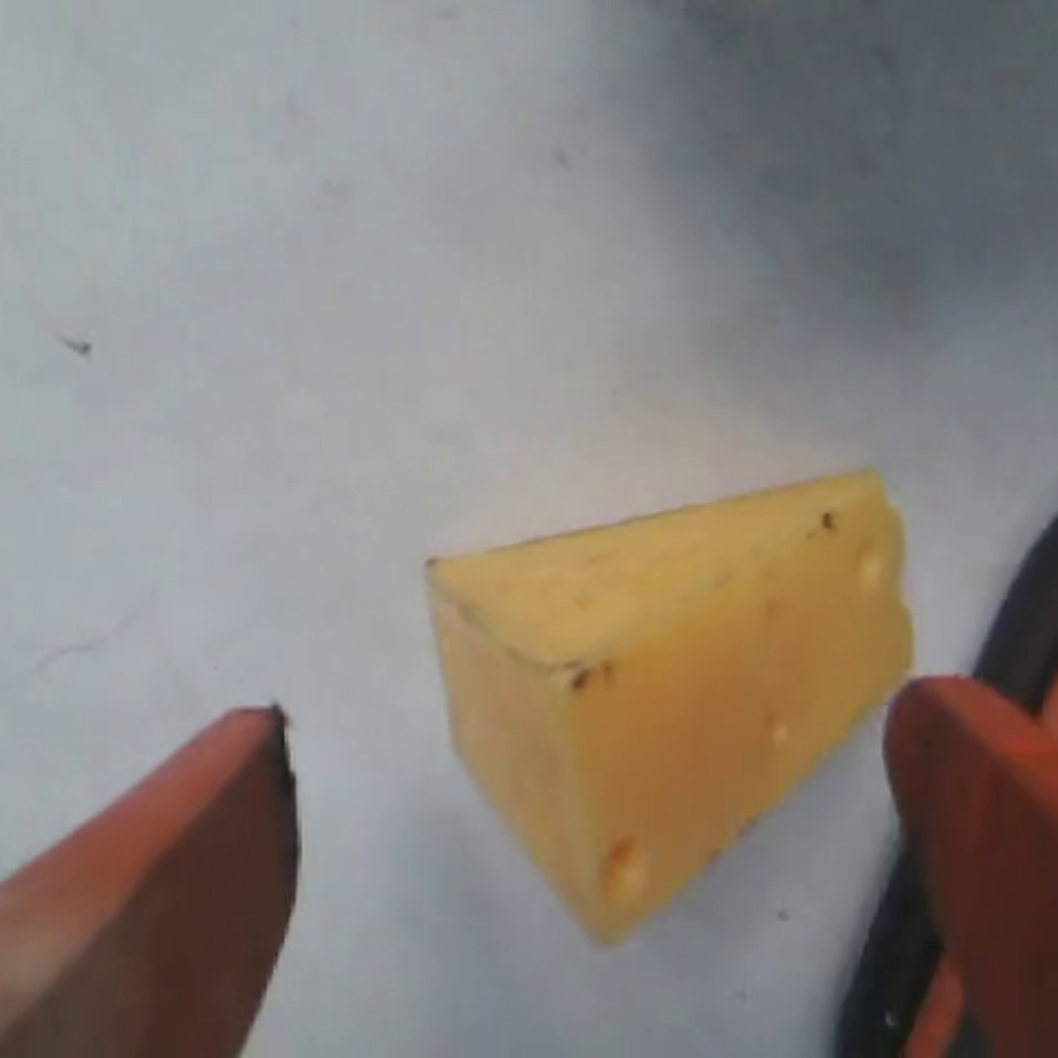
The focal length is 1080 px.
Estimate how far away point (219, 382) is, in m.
0.150
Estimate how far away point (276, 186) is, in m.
0.145
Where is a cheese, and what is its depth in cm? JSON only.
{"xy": [653, 673], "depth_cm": 11.9}
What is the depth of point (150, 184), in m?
0.144
